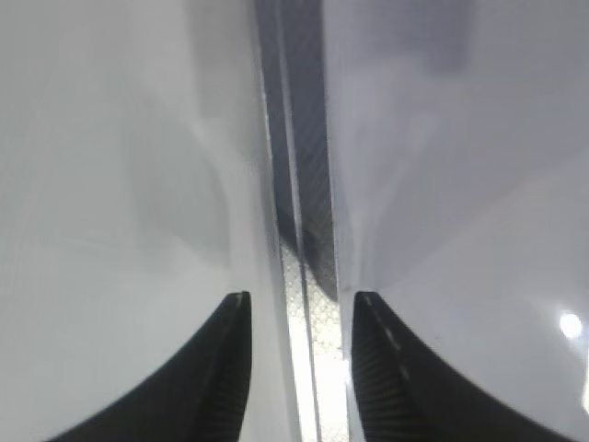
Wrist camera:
Along the viewing axis, the spot at (324,412) lies beyond the spot at (79,150) by 3.6 centimeters.
From the lens, the spot at (27,407) is about 12.8 centimeters away.
Measured from the camera, the spot at (413,44) is 11.1 centimeters away.
The spot at (100,343) sits 12.5 centimeters from the camera.
The distance from the camera to the spot at (68,357) is 12.5 centimeters.
From the viewpoint of this photo, the spot at (349,343) is 13.7 centimeters away.
The straight-line distance between the spot at (100,343) and the spot at (79,150) is 5.3 centimeters.
Taking depth into account, the spot at (349,343) and the spot at (68,357) are 7.9 centimeters apart.
